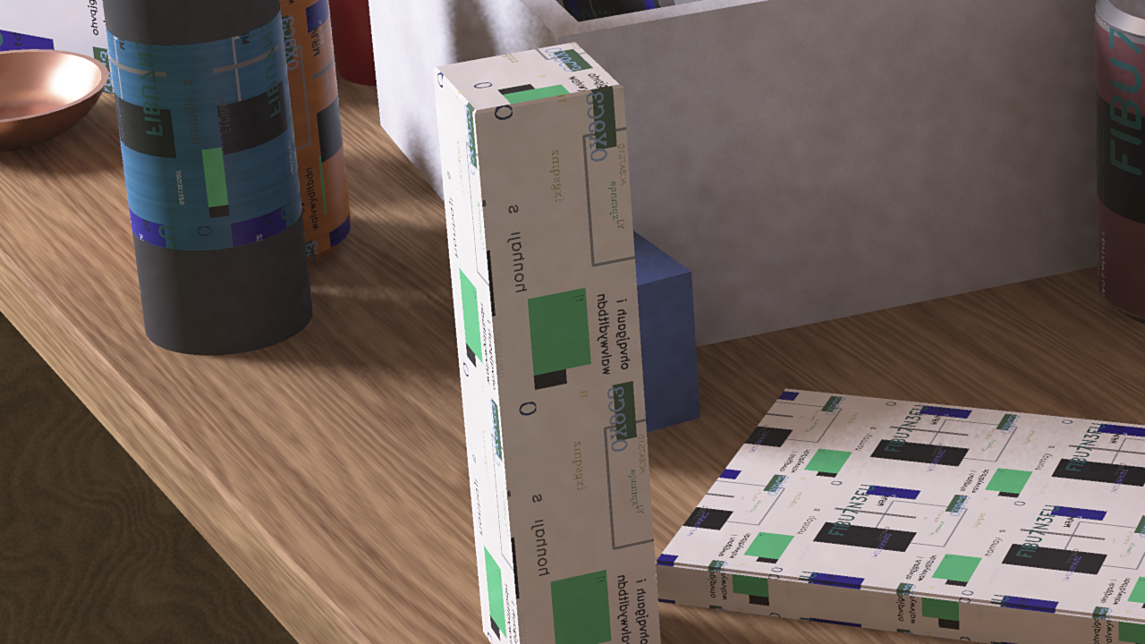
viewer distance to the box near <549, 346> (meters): 0.98
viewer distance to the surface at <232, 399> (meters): 1.22
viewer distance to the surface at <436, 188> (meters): 1.38
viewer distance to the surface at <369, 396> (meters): 1.21
